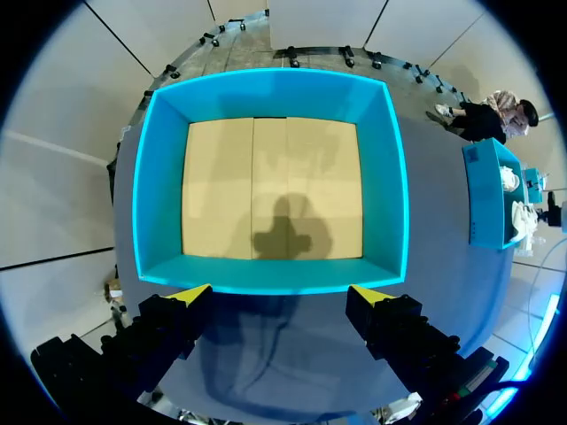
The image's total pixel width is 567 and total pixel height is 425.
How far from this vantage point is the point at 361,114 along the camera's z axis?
300 millimetres

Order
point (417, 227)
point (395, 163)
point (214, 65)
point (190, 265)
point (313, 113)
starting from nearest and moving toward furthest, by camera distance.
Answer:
point (395, 163) → point (190, 265) → point (313, 113) → point (417, 227) → point (214, 65)

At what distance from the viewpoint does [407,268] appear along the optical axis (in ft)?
1.134

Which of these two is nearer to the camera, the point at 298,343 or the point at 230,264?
the point at 230,264

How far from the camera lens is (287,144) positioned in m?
0.339

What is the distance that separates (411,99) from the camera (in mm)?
1137

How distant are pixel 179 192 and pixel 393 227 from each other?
37.8 cm

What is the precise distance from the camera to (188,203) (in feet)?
1.108

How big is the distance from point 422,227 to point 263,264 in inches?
14.28

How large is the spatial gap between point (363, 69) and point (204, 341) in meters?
1.988

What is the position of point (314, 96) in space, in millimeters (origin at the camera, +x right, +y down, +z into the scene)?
(55, -201, 264)

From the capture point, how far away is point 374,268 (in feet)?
0.845

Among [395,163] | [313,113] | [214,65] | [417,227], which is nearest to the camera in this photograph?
[395,163]

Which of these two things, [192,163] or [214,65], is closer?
[192,163]

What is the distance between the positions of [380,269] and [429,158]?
0.330 metres

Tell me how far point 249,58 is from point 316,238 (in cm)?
162.2

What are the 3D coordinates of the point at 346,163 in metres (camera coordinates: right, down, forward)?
(0.127, -0.104, 0.339)

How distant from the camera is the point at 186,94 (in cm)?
23.1

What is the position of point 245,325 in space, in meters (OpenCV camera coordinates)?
(-0.075, 0.228, 0.342)

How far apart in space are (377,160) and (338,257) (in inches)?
7.45

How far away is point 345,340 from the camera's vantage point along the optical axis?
0.344 meters

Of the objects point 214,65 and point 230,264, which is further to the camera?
point 214,65

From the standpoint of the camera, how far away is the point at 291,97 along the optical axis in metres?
0.271
